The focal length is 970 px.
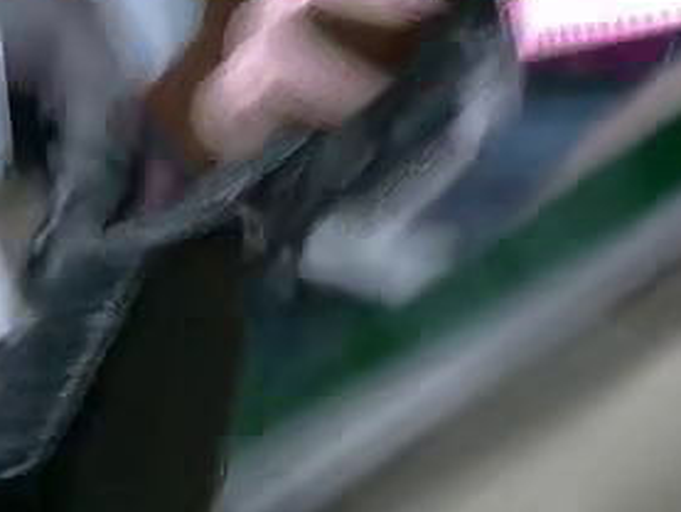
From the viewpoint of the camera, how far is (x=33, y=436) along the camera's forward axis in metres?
0.064

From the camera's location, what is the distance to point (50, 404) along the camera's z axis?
66 mm

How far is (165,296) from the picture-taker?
0.080 metres

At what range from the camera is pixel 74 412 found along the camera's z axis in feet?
0.215
